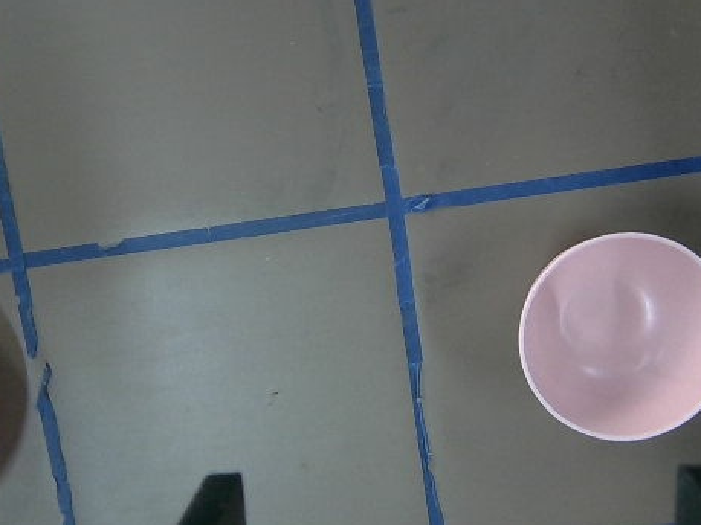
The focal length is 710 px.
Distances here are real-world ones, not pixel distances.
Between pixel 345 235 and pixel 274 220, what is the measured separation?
0.046m

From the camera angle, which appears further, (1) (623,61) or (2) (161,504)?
(2) (161,504)

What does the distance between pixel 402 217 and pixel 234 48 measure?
146mm

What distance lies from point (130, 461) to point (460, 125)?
306mm

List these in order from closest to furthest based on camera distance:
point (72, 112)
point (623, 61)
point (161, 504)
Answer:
point (623, 61) → point (72, 112) → point (161, 504)

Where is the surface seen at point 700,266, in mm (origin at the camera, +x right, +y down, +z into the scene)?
(191, 2, 376)

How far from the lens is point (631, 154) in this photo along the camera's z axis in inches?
16.64

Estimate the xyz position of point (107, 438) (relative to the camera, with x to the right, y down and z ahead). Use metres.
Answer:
(-0.158, 0.115, 0.482)

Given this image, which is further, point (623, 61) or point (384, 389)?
point (384, 389)

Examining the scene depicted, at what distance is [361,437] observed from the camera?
0.468 metres

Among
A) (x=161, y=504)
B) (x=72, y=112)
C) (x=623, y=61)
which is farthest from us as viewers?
(x=161, y=504)

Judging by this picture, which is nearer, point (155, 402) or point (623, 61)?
point (623, 61)

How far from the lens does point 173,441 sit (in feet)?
1.571

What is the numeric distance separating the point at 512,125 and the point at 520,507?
0.249 meters

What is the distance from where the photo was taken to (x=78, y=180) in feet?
1.496

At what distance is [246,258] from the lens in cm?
45.5

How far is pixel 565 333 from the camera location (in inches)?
17.34

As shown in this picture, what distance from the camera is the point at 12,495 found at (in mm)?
494

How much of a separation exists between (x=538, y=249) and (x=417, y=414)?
13.2 cm

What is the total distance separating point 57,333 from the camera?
1.553ft

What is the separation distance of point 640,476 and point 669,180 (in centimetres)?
19.4

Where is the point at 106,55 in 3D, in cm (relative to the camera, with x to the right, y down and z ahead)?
(-15.0, -12.7, 44.1)

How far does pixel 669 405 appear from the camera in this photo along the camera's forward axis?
1.332 ft
